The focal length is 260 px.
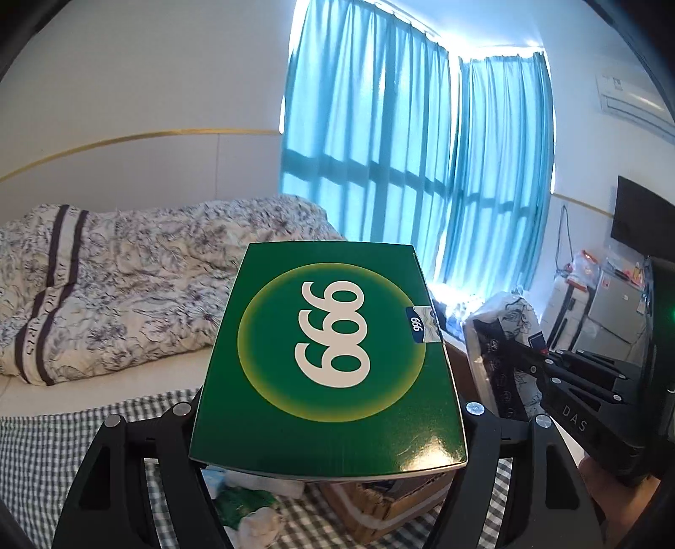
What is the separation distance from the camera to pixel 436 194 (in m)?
1.951

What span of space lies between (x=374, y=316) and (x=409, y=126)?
198.9cm

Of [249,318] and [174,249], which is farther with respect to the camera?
[174,249]

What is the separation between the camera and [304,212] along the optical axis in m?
0.874

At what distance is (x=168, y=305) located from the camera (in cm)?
49.8

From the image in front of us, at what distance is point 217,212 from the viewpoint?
76.7 cm

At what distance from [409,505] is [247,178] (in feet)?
4.281

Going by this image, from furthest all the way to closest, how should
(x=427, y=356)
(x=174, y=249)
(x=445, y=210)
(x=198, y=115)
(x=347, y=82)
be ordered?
(x=445, y=210), (x=347, y=82), (x=198, y=115), (x=174, y=249), (x=427, y=356)

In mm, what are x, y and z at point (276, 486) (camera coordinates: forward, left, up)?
(239, 59, -232)

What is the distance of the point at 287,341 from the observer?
8.8 centimetres

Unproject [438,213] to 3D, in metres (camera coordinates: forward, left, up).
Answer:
(2.040, -0.959, 0.663)

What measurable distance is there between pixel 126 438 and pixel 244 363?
52mm

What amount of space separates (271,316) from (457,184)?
238.0 centimetres

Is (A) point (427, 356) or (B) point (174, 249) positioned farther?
(B) point (174, 249)

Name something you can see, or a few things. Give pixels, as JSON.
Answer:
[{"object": "tissue pack", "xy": [520, 314]}]

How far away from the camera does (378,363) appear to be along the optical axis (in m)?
0.082

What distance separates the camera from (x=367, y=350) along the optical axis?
8.6cm

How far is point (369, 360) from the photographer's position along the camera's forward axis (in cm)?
8.3
